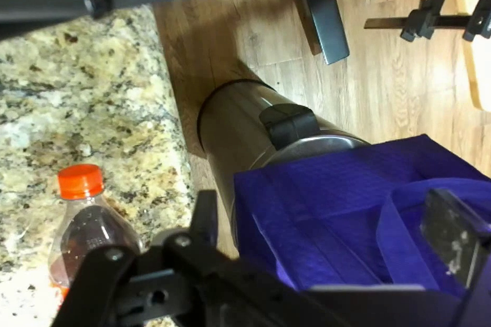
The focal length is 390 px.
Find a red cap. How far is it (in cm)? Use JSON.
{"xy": [80, 178], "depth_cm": 27.8}
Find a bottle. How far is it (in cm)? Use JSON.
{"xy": [94, 228], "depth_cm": 28.9}
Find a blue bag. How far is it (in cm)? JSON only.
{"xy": [330, 208], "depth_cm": 47.9}
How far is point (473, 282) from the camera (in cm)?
9.2
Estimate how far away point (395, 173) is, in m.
0.539
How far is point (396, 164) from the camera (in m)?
0.555
